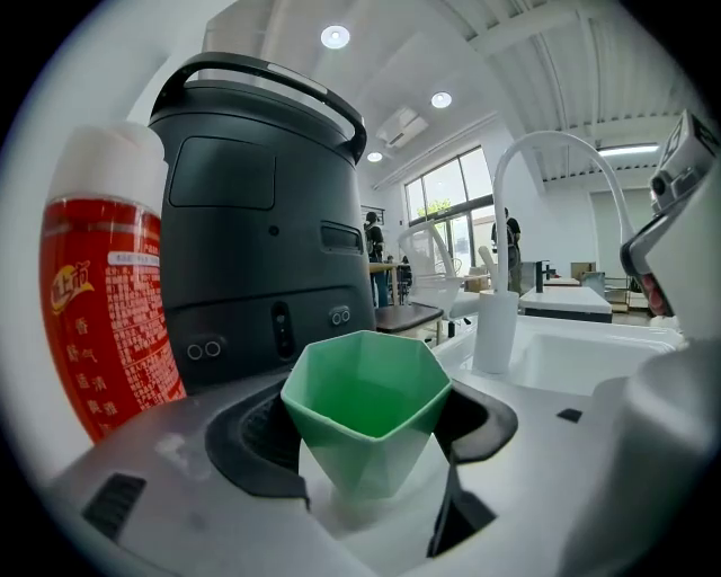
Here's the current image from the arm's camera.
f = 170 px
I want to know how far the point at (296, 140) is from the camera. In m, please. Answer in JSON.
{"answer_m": 0.250}
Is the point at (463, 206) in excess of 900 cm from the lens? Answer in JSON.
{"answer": false}
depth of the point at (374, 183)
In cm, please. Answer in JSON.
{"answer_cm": 603.2}
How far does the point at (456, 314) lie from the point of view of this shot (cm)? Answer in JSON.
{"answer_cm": 84.7}
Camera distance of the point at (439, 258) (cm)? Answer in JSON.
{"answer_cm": 86.5}
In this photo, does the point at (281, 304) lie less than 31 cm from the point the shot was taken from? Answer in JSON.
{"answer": true}
